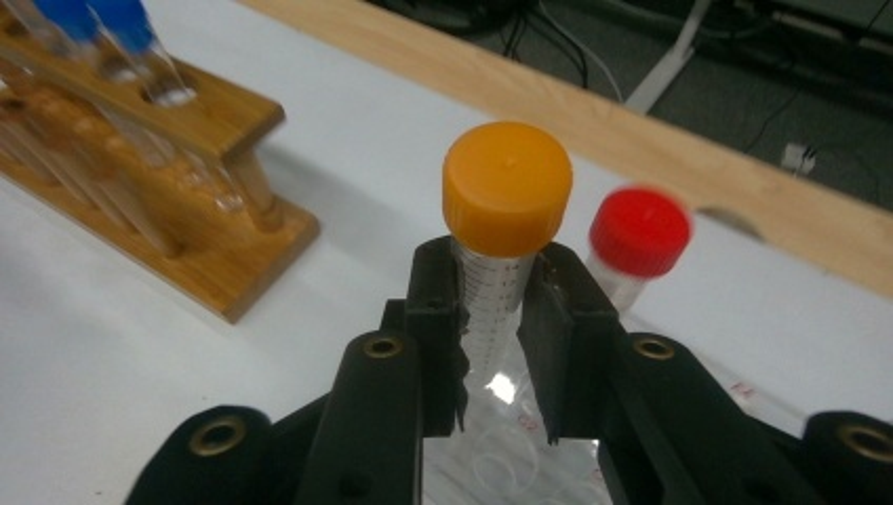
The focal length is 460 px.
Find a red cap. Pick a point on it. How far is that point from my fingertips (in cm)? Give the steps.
Where the fingertips would meet: pixel (481, 278), depth ≈ 11.2 cm
Red cap: pixel (641, 232), depth ≈ 10.0 cm
Ahead = object depth − fingertip depth = 10.0 − 11.2 = -1.2 cm
Right of the fingertips ≈ 3.4 cm
Down from the fingertips ≈ -1.1 cm
Total distance = √(ahead² + right² + down²) = √((-1.2)² + 3.4² + (-1.1)²) = 3.8 cm
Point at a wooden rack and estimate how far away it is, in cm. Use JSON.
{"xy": [217, 251], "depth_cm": 22.7}
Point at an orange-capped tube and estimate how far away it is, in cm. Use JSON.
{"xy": [506, 165], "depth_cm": 5.9}
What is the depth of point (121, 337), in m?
0.21
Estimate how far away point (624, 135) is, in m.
0.34
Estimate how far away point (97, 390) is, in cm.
20.0
